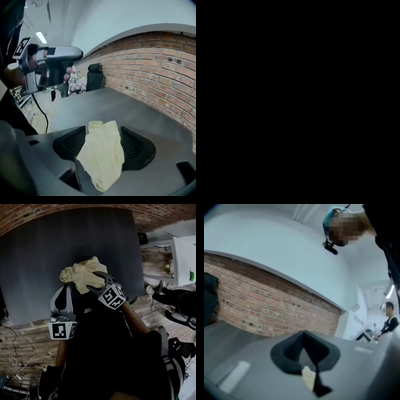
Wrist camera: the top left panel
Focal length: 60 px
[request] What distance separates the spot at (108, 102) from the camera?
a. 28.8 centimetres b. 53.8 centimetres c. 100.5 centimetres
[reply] b
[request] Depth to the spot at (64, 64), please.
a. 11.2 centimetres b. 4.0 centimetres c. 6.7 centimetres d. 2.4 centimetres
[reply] a
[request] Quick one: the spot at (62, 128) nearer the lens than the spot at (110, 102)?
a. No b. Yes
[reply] b
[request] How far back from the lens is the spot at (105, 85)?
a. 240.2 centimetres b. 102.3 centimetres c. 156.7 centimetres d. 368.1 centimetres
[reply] b
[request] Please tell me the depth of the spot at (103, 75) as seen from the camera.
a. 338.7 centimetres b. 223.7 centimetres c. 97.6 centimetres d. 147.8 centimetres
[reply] c
